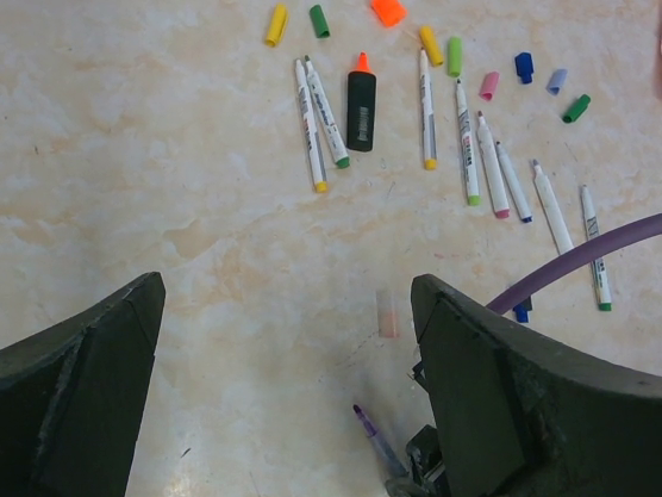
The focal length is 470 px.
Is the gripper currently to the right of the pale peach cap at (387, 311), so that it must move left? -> No
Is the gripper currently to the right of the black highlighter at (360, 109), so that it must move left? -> No
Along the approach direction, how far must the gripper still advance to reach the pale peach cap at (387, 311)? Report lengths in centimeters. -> 11.9
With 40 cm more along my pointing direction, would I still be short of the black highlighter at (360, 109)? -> No
